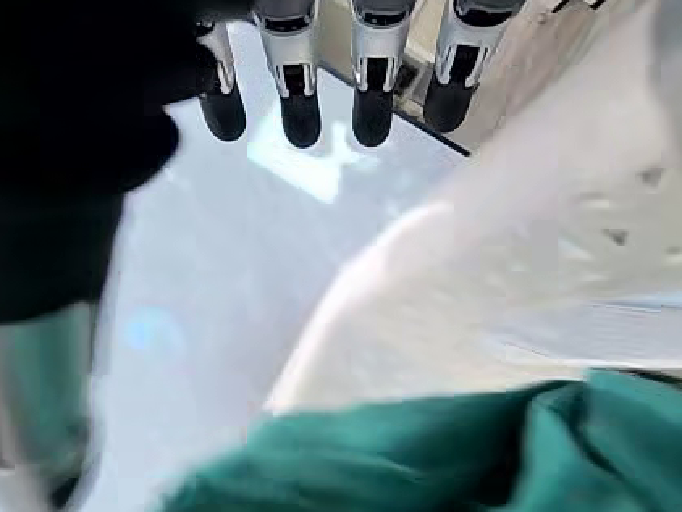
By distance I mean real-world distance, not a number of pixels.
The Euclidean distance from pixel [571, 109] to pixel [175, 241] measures 43.1 cm.
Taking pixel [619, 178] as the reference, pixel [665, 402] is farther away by 4.9 cm.
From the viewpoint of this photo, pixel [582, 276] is 7.7 cm away.
